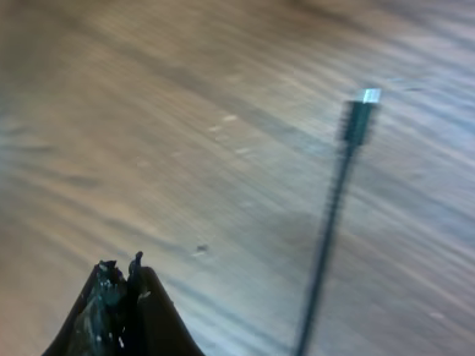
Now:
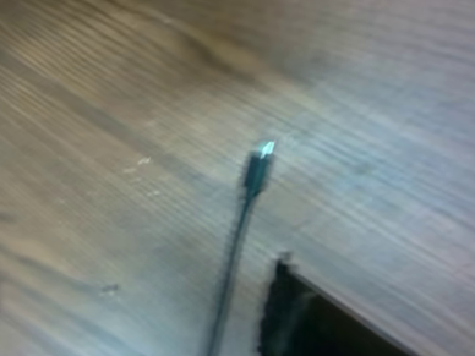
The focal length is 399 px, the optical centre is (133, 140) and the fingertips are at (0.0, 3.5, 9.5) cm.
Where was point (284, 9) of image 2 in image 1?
out of view
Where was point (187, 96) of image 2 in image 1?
[274, 45]
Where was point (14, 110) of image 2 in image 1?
[92, 77]
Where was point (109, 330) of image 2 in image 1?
[199, 291]
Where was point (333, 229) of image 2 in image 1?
[454, 183]
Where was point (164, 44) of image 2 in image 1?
out of view
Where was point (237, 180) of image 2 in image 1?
[334, 133]
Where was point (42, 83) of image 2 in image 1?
[118, 48]
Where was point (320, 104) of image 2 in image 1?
[433, 42]
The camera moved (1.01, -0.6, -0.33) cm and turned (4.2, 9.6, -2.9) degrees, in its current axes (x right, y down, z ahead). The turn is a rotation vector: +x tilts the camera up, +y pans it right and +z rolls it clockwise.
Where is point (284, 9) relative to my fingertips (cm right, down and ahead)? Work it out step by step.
In image 1: out of view, so can't triangulate
Depth by eye ~ 22.4 cm
Right of the camera = (x - centre x) * depth / focal length = (284 - 133) * 22.4 / 399 = 8.5 cm
Down from the camera = (y - centre y) * depth / focal length = (9 - 140) * 22.4 / 399 = -7.4 cm
Offset = (right, down, depth) - fingertips = (8.5, -7.4, 22.4) - (0.0, 3.5, 9.5) = (8.5, -10.9, 12.9) cm
Between the fingers? no
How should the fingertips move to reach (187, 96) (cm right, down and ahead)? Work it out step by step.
In image 1: (274, 45)
Lens distortion: small
Without the rotation = (274, 45) rotated by (-4.2, -9.6, 2.9) degrees = (205, 84)
Parallax in x = 205 - 187 = 18 px
Pixels from centre = 205 - 133 = 72 px
Depth = (focal length * move right - pixels from centre * move ahead) / parallax = (399 * 1.01 - 72 * (-0.33)) / 18 = (402.99 - (-23.76)) / 18 = 426.75 / 18 = 23.7 cm
Right of the camera = (x - centre x) * depth / focal length = (187 - 133) * 23.7 / 399 = 3.2 cm
Down from the camera = (y - centre y) * depth / focal length = (96 - 140) * 23.7 / 399 = -2.6 cm
Offset = (right, down, depth) - fingertips = (3.2, -2.6, 23.7) - (0.0, 3.5, 9.5) = (3.2, -6.1, 14.2) cm
Between the fingers? no
